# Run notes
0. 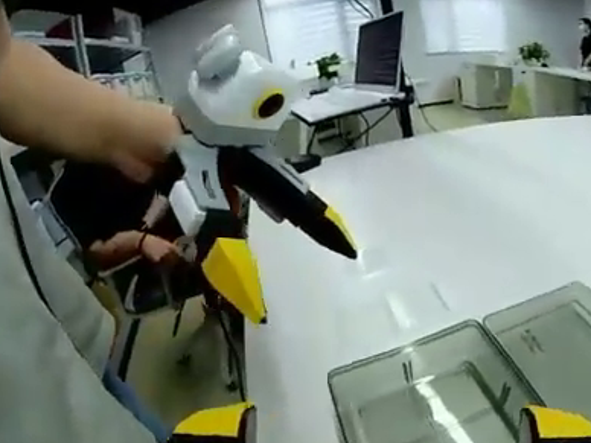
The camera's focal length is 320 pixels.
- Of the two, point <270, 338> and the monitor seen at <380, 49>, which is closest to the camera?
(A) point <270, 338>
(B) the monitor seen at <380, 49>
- (A)
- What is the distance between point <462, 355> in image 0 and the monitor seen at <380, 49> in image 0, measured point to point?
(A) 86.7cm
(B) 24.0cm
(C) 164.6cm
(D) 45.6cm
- (A)
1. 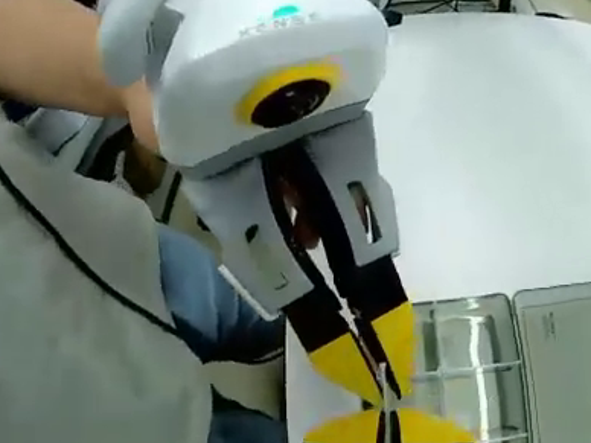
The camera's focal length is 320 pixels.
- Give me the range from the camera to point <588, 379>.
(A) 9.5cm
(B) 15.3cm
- (B)
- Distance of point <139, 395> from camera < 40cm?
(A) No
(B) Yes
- (B)
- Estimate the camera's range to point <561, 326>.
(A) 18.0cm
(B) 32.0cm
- (A)
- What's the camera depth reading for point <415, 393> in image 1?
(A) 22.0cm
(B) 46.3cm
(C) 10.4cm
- (A)
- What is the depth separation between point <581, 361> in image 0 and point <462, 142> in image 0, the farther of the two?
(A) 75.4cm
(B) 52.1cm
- (B)
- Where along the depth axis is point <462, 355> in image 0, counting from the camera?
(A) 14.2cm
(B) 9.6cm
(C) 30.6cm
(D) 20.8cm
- (D)
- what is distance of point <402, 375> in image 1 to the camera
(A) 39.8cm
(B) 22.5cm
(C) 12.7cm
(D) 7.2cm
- (C)
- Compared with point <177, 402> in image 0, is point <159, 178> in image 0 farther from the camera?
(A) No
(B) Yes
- (A)
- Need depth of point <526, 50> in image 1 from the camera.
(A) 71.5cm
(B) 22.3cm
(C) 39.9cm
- (C)
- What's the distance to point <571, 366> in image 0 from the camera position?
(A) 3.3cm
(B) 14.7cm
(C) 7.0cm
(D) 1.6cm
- (B)
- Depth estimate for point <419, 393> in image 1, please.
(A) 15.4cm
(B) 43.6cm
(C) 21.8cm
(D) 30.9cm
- (C)
